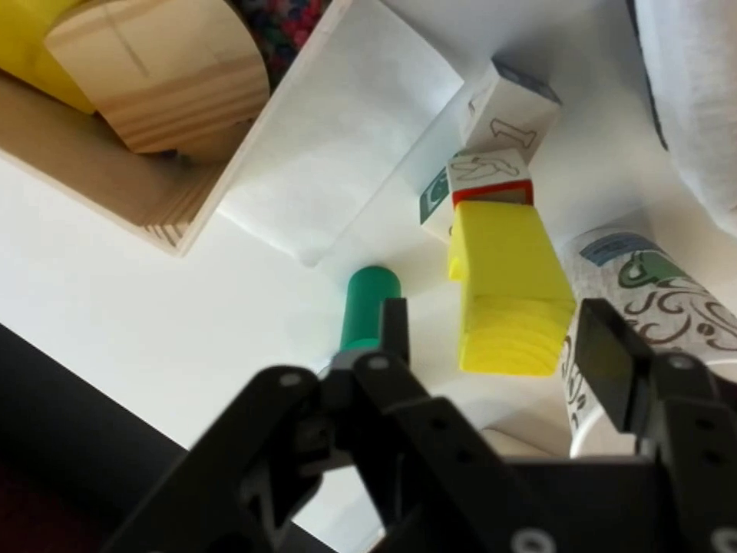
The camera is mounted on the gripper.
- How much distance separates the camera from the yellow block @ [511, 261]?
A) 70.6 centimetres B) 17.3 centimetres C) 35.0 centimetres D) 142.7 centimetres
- B
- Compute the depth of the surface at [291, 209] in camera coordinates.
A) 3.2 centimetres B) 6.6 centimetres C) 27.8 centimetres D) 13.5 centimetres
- C
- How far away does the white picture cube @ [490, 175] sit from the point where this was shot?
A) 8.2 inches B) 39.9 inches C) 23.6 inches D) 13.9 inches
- A
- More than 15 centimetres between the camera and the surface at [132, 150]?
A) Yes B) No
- A
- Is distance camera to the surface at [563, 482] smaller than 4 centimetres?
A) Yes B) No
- B
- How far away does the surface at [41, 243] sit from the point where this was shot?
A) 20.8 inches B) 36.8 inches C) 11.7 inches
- C
